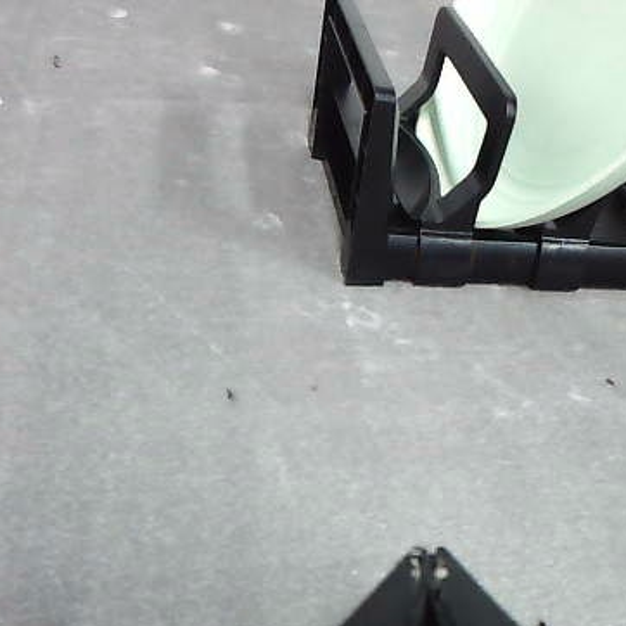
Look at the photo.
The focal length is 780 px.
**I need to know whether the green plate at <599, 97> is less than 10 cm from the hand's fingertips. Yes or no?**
No.

